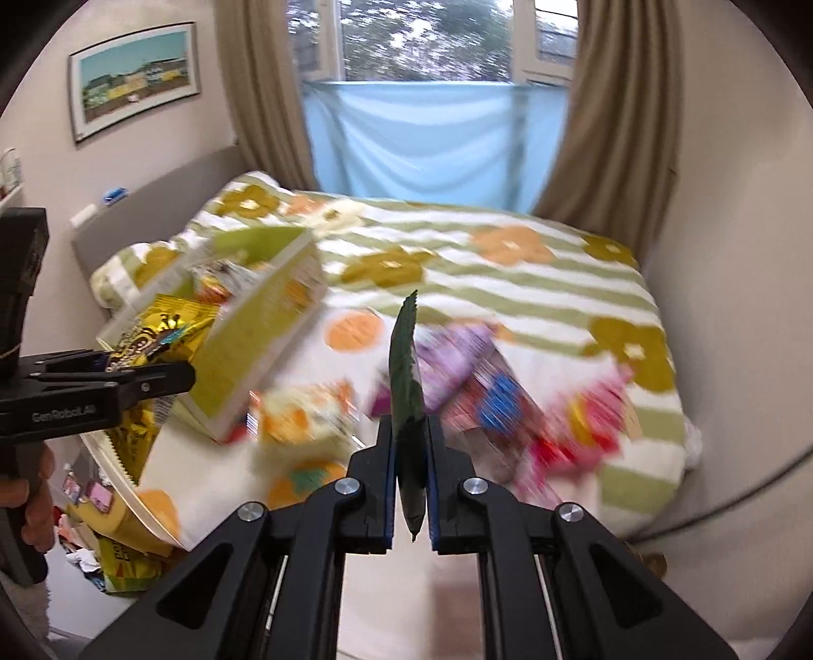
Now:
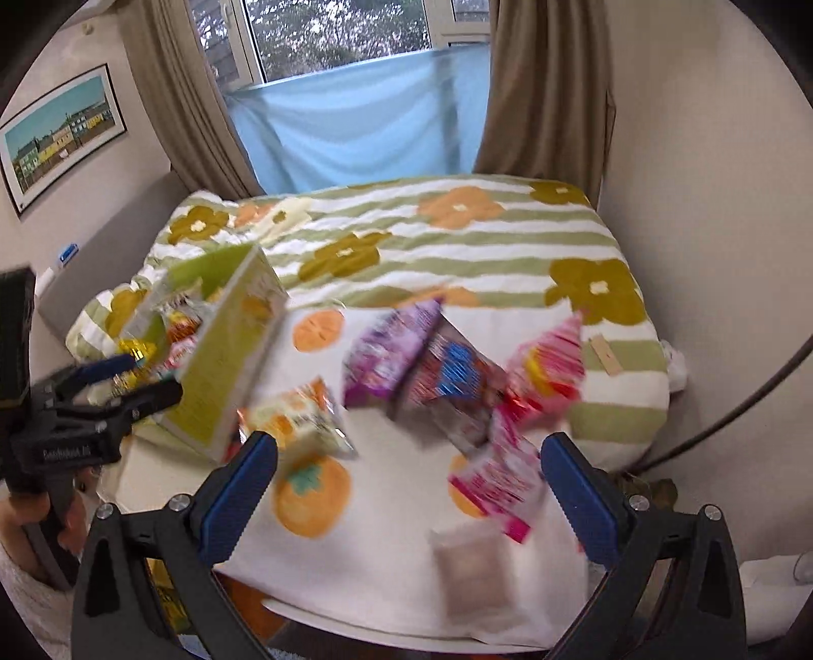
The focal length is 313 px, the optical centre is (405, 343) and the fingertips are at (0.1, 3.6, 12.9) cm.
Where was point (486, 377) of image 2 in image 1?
[524, 416]
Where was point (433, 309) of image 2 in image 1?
[485, 337]
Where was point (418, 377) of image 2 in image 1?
[458, 400]
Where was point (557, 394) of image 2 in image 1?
[596, 445]
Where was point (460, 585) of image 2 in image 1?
[454, 625]
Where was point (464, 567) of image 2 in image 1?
[462, 607]
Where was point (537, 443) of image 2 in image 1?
[560, 493]
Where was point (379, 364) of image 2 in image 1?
[421, 380]
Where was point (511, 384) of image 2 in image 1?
[547, 428]
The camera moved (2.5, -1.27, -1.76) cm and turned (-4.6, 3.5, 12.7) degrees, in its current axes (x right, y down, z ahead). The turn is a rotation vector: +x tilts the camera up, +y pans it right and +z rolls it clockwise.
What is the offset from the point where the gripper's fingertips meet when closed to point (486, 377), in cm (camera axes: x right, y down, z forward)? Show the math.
Same point in image 1: (524, 416)
Lens distortion: too large to triangulate
Depth: about 28.5 cm
Right of the camera: about 7.5 cm
Down from the camera: about 3.2 cm
From the fingertips = (right, down, depth) - fingertips = (7.5, 3.2, 28.5) - (0.1, 3.6, 12.9) = (7.4, -0.4, 15.6) cm
If I closed now, would that point be between the fingertips? no
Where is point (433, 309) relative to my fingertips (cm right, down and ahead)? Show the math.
Same point in image 1: (485, 337)
Lens distortion: too large to triangulate
Depth: about 32.1 cm
Right of the camera = (x - centre x) * depth / focal length = (433 - 405) * 32.1 / 313 = 2.9 cm
Down from the camera = (y - centre y) * depth / focal length = (309 - 343) * 32.1 / 313 = -3.5 cm
From the fingertips = (right, down, depth) - fingertips = (2.9, -3.5, 32.1) - (0.1, 3.6, 12.9) = (2.8, -7.1, 19.2) cm
If I closed now, would that point be between the fingertips? no
